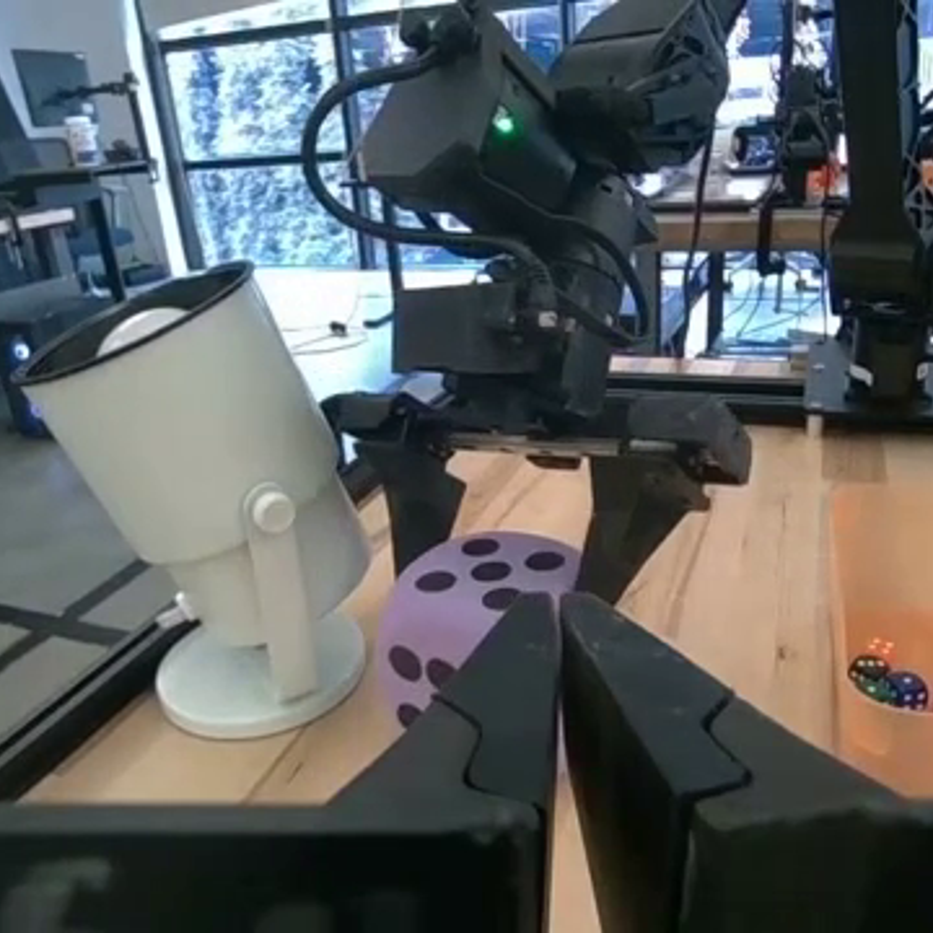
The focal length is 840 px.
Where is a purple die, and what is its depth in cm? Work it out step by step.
Pixel: (462, 584)
Endpoints: (376, 672), (539, 537)
Size in the image = sqrt((539 - 376)^2 + (672 - 537)^2) = 212 px
True size: about 8.8 cm
Depth = focal length * true size / size in the image = 840 * 8.8 / 212 = 34.9 cm
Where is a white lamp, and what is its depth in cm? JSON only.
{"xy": [167, 390], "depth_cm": 32.2}
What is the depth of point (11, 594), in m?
2.25
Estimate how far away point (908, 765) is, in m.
0.28
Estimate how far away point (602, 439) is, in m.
0.34
